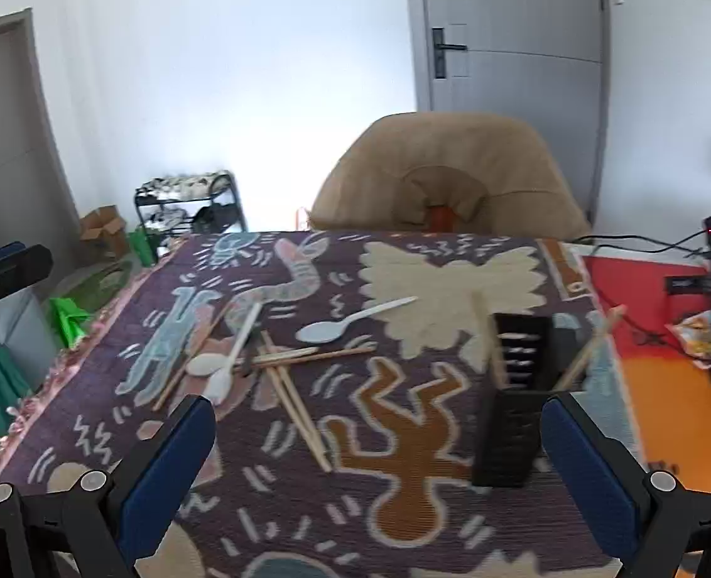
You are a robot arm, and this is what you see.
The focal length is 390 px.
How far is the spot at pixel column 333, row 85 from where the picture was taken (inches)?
About 63.9 inches.
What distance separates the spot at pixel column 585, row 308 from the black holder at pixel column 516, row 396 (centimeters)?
About 29.2 centimeters.
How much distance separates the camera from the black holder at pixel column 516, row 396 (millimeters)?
About 201 millimeters.
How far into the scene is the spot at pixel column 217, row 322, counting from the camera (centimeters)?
About 48.7 centimeters.
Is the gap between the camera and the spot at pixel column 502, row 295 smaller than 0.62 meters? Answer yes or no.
Yes.
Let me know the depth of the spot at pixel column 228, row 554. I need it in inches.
About 9.4 inches.
